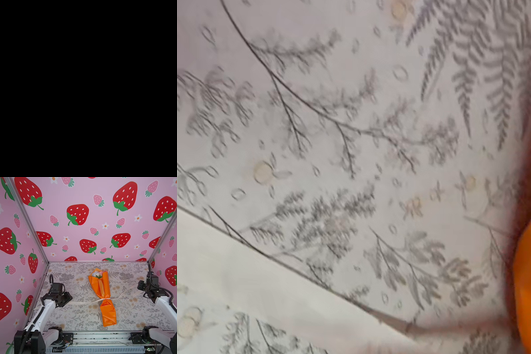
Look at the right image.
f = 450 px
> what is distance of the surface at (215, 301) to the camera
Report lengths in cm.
18.7
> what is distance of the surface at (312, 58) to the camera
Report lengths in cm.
19.0
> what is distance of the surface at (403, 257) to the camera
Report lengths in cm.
26.0
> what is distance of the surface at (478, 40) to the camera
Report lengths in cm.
25.5
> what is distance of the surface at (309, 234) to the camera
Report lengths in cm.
21.3
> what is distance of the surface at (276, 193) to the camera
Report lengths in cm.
19.5
